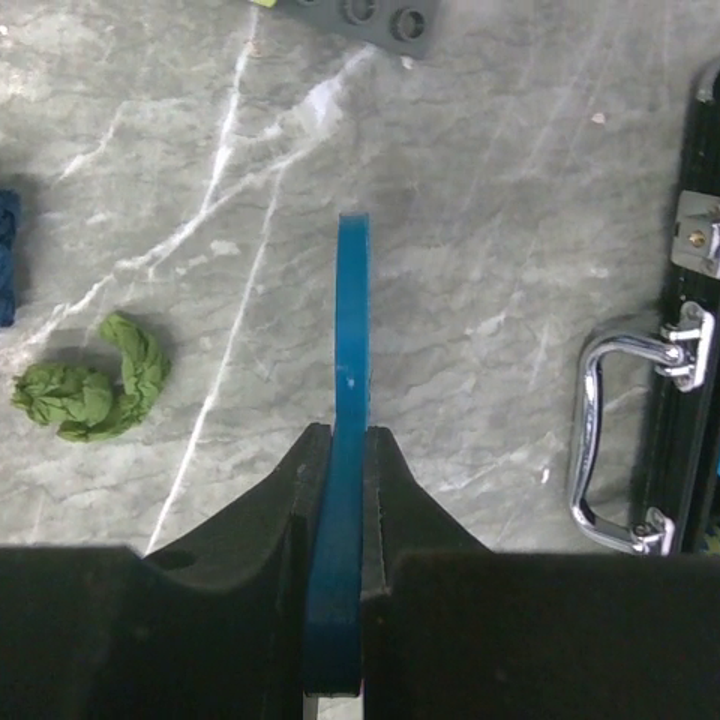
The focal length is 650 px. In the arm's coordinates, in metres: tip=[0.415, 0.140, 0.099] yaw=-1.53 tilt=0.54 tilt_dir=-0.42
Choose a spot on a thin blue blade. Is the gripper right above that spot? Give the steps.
Thin blue blade: at (332, 608)
Going straight down, the gripper lands at: (291, 314)
Gap right in the image ≈ -0.016 m, ignoring height (the point only appears right of the landing spot because of the viewpoint)
Gap up in the image ≈ 0.009 m, ignoring height (the point only appears below the landing spot because of the viewpoint)
Image right, in the arm's axes = (cos(yaw), sin(yaw)) = (cos(-1.53), sin(-1.53)) = (0.041, -0.999)
Image up, in the arm's axes = (-sin(yaw), cos(yaw)) = (0.999, 0.041)
Move = gap right × image right + gap up × image up = -0.016 × (0.041, -0.999) + 0.009 × (0.999, 0.041) = (0.008, 0.016) m
Goal = tip + move = (0.415, 0.140) + (0.008, 0.016) = (0.423, 0.156) m
Length of the move = √(0.008² + 0.016²) = 0.018 m
Lined up (within 0.02 m)? 0.018 < 0.02, so yes
